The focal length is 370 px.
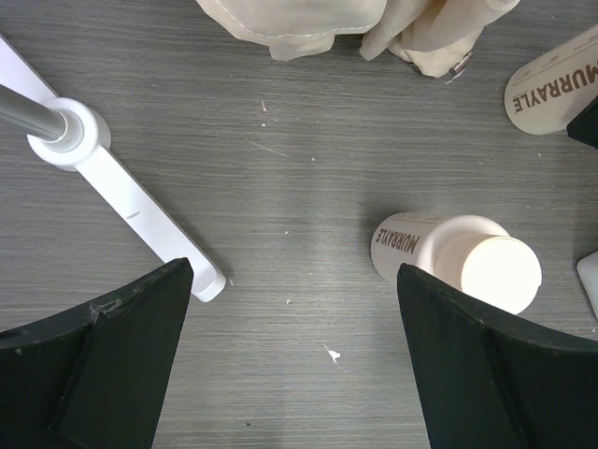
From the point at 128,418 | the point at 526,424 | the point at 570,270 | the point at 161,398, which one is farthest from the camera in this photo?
the point at 570,270

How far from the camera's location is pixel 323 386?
35.4cm

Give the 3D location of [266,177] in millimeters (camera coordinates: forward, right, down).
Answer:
(341, -30, -45)

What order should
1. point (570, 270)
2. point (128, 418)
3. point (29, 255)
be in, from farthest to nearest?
point (570, 270) → point (29, 255) → point (128, 418)

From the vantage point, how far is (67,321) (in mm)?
83

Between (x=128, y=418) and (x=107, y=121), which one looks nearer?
(x=128, y=418)

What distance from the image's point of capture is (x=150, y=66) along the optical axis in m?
0.33

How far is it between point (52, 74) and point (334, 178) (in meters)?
0.27

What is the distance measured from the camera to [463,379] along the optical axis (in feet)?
0.30

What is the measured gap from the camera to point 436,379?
10.8cm

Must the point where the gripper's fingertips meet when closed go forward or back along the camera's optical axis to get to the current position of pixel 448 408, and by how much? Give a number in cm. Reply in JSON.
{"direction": "back", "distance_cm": 5.0}

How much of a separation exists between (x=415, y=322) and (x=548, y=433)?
0.06 meters

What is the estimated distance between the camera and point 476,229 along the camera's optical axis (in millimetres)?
222

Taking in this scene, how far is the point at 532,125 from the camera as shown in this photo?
0.33m

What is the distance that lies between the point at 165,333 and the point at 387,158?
278 mm

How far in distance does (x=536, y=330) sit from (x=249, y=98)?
307 mm

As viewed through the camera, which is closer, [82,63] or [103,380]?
[103,380]

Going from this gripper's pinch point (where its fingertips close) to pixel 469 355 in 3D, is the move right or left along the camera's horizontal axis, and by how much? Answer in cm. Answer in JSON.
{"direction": "right", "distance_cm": 4.4}

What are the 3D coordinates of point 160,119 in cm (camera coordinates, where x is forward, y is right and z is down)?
(33.2, -12.7, -9.7)

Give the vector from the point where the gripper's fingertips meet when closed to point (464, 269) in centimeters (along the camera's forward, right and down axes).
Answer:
(4.8, 9.2, 0.7)

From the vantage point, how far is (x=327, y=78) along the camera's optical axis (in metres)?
0.34

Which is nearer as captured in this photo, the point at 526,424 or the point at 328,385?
the point at 526,424

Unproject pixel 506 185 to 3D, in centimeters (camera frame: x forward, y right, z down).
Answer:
(35.5, 20.3, -4.0)

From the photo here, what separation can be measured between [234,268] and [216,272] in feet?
0.09

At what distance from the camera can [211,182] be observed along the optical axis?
1.108ft

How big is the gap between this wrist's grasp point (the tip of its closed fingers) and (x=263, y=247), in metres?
0.20

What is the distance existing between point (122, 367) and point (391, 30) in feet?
0.82
